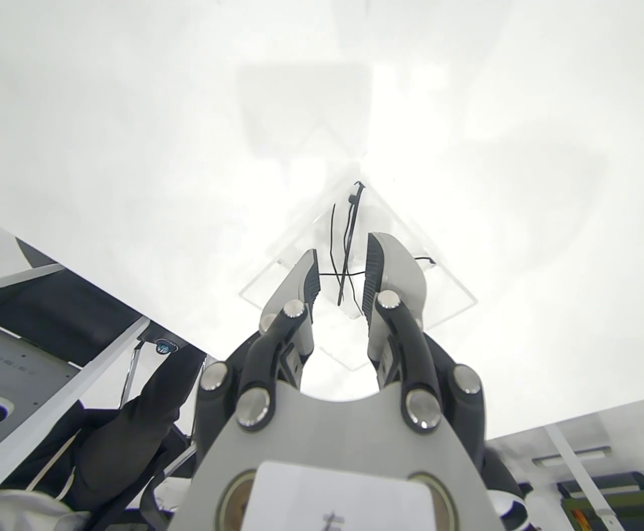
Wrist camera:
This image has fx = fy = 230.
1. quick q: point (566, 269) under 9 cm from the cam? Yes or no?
no
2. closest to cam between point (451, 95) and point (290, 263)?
point (451, 95)
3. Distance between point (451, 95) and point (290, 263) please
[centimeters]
13.5
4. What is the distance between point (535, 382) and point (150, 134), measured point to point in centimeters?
35.3
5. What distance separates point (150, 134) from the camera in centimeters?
12.6
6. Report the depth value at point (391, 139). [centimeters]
11.9
